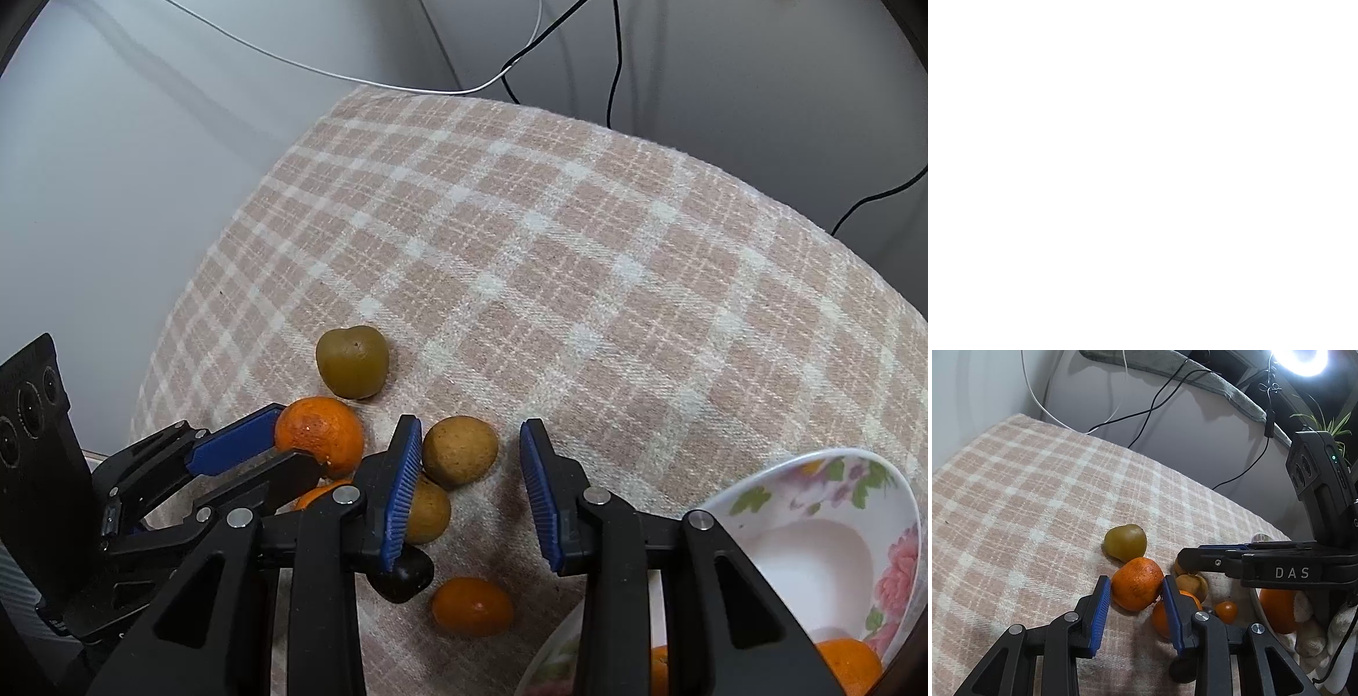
For this image, determine the depth of the point at (x=1231, y=416). Give it in metres. Leave out the unit. 0.352
Which object lies further away from the lens, the point at (x=1085, y=649) or the point at (x=1278, y=472)? point at (x=1278, y=472)
What distance separates the point at (x=1016, y=423) from the camera (metres)? Leave out the unit. 0.207
Depth to the point at (x=1067, y=467), please. Give it in metres. Leave out the unit. 0.196
what is distance of the point at (x=1091, y=472) to the camera
Give it in metres. Leave out the unit. 0.207
How far away from the viewer does the point at (x=1240, y=566) sit (metres)? Leave out the unit. 0.106
distance the point at (x=1231, y=416) and the point at (x=1240, y=566)
Give it in metres. Leave out the unit. 0.393
